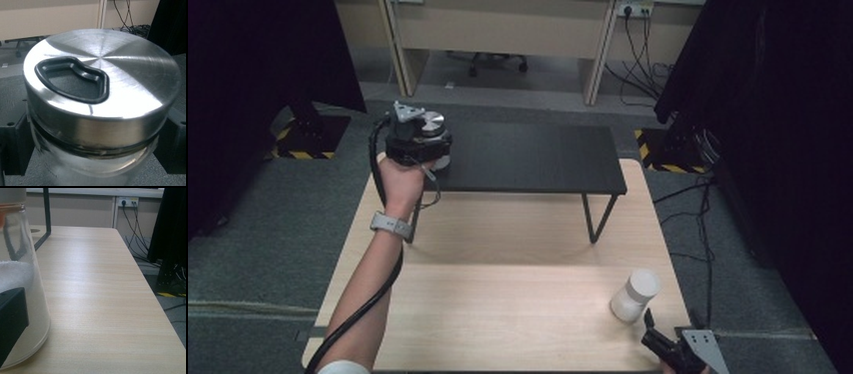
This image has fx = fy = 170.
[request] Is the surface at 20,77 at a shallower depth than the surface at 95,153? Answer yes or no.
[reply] No
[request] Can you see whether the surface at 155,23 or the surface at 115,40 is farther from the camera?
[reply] surface at 155,23
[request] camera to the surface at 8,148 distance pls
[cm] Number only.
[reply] 6.8
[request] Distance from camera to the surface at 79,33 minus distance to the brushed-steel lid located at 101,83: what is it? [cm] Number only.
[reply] 2.2
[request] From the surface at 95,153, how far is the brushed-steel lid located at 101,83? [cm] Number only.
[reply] 2.6
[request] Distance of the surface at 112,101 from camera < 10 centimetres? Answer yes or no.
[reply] Yes
